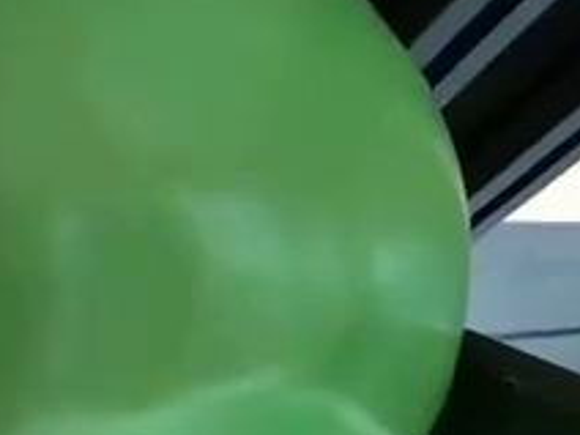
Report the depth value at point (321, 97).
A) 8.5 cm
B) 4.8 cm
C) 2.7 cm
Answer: A)
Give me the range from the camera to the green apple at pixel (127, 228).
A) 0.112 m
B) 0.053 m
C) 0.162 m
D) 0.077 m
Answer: D)
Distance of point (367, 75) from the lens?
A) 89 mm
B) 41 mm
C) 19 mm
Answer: A)
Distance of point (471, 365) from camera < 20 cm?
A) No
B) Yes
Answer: B)
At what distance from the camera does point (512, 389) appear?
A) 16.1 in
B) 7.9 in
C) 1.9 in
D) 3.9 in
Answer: D)
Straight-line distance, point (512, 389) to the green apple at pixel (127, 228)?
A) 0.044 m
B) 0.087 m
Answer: A)
